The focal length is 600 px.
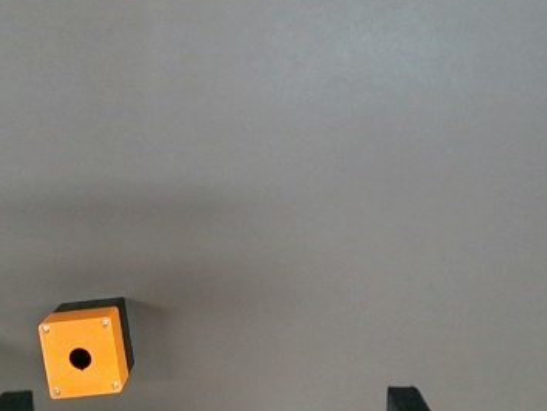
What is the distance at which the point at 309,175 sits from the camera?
23.95 inches

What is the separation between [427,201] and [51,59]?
1.328 feet

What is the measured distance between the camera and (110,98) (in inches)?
23.26

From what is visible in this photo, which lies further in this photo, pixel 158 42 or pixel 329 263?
pixel 329 263

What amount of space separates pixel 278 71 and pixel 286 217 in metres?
0.147

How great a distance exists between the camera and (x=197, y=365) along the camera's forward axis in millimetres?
642

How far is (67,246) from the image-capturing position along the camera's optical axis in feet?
2.021

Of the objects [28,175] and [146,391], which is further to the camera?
[146,391]

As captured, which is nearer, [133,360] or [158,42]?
[158,42]

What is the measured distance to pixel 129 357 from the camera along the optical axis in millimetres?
615

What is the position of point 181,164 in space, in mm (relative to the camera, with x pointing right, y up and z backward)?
(-94, 42, -604)

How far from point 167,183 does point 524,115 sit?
1.197 feet

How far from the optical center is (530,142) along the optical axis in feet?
1.991

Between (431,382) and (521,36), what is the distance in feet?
1.207

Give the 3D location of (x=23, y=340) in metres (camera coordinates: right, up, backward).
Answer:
(-0.267, -0.144, -0.632)

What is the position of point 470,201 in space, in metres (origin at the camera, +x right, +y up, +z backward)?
(0.200, 0.004, -0.617)

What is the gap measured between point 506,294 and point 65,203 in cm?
46.6

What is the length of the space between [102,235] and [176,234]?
0.253ft

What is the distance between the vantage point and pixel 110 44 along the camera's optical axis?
58.1 centimetres

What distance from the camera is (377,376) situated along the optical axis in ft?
2.125

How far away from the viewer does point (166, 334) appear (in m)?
0.635
